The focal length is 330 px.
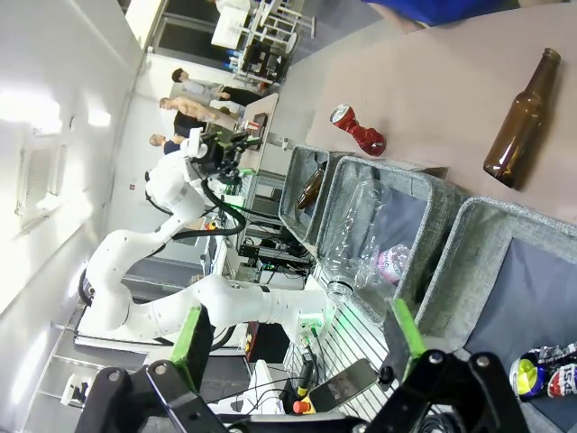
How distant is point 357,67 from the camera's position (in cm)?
82.0

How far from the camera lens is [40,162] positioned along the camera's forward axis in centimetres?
230.5

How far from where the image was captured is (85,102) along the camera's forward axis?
304.7cm

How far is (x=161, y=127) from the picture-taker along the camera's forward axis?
16.559 ft

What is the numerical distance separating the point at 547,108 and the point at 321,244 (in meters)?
0.491

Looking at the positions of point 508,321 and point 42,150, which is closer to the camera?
point 508,321

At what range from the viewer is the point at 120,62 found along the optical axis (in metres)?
3.829

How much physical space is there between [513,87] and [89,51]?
381.3cm

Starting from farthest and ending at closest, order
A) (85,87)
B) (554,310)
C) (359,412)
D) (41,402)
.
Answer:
1. (85,87)
2. (41,402)
3. (359,412)
4. (554,310)

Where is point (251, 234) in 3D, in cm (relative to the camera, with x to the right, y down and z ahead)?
(-30.1, 9.9, 263.4)

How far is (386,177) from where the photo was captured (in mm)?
594

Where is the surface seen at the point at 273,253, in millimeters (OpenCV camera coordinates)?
(-118, 238, 2482)

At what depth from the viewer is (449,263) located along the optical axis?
36.2 centimetres

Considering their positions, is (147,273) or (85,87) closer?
(85,87)

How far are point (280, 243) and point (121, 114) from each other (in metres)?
3.755

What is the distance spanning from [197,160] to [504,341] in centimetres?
76.8

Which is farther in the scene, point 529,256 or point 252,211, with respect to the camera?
point 252,211

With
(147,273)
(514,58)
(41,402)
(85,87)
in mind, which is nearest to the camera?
(514,58)

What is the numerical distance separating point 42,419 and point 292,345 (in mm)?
2661

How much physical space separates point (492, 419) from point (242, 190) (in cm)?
250.7

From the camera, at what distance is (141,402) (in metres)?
0.086

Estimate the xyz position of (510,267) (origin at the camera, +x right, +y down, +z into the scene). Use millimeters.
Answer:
(272, 55, 335)

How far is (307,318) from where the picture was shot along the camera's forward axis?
98.9 centimetres
